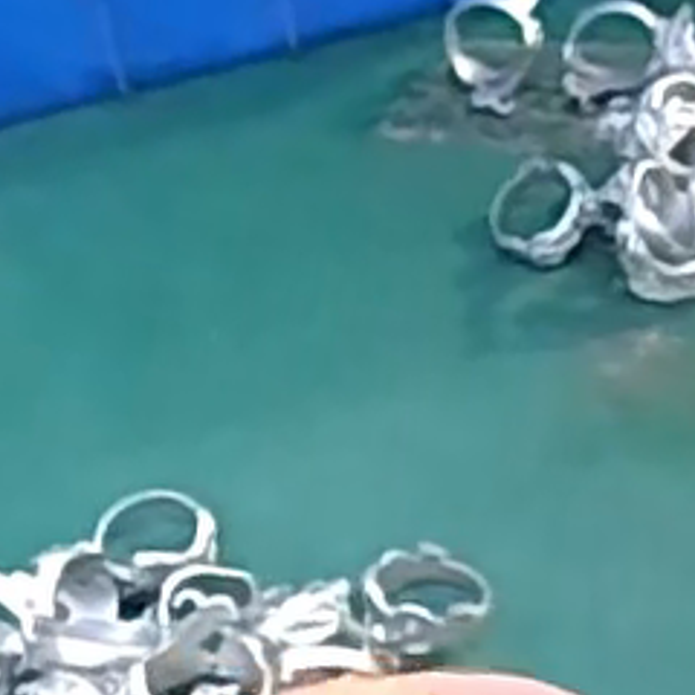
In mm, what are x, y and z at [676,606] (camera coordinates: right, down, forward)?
(68, 53, 359)

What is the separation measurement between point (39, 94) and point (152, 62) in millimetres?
30

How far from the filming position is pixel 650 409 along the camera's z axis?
39.3 centimetres

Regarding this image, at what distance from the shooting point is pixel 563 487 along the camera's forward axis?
38.1cm

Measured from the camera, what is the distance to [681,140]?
42.3cm

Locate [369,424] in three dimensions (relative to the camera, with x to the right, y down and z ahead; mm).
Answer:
(5, 17, 403)

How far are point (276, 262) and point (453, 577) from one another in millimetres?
109

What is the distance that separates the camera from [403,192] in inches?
17.64

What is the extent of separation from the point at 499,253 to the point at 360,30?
93 mm

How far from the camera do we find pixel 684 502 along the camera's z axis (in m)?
0.38

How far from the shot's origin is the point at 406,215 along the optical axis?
1.448ft

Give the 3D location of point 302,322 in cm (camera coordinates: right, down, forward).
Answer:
(-1.1, -0.6, 42.4)

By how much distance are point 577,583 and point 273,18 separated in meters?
0.19

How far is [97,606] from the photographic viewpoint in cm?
36.5

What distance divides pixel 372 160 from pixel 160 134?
0.189ft

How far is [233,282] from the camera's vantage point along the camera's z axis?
435 mm

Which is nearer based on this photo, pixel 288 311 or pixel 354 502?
pixel 354 502

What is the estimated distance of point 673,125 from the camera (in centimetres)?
42.3

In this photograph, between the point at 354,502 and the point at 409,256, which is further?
the point at 409,256

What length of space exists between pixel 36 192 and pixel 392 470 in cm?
13.1
